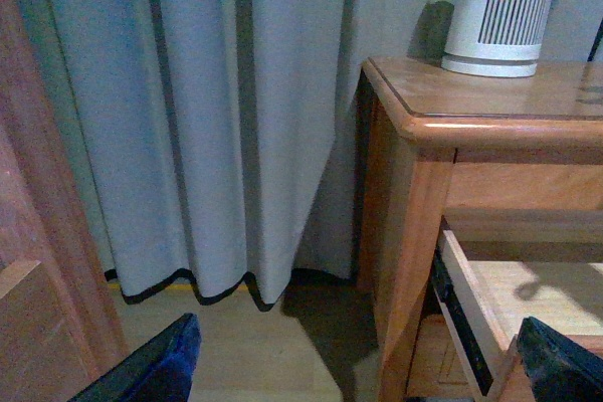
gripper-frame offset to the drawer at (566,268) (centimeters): right: 26.3, down: 17.2 and forward: 29.2
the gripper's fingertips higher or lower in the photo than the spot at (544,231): lower
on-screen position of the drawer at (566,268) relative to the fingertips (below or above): above
